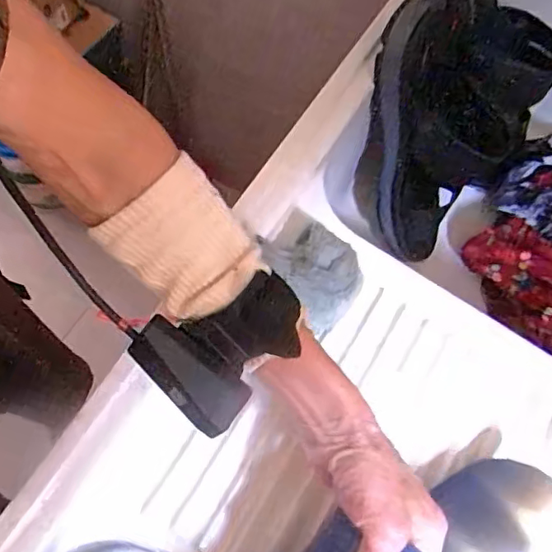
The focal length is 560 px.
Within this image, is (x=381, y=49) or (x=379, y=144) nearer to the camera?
(x=381, y=49)

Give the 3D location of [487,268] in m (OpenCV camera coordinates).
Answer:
(0.233, -0.011, 0.671)

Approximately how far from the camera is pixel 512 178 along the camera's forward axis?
26.93 inches

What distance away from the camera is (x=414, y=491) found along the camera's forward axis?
330mm

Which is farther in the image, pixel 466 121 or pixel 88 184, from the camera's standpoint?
pixel 466 121

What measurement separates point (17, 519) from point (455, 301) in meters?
0.379

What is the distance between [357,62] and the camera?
0.539 m

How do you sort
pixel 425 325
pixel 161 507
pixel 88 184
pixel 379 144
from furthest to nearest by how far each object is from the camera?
pixel 379 144 → pixel 425 325 → pixel 161 507 → pixel 88 184

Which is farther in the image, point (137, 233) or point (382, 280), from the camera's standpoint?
point (382, 280)

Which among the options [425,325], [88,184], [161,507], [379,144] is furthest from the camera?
[379,144]

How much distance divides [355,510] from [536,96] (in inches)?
19.98

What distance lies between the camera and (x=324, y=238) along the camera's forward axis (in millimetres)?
461

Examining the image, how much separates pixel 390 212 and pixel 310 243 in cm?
24.9

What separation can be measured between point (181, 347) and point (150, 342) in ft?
0.057

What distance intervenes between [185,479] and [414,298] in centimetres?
24.1

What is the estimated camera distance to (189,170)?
0.982 ft

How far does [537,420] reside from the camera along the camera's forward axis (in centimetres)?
50.7

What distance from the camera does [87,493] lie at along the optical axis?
39.0cm

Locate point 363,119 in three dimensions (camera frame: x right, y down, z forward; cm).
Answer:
(8.8, -16.5, 60.4)

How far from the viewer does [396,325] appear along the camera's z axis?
49.9cm

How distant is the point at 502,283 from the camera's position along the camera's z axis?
0.665 meters

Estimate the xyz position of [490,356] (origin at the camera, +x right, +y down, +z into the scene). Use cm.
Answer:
(17.6, 6.6, 50.2)
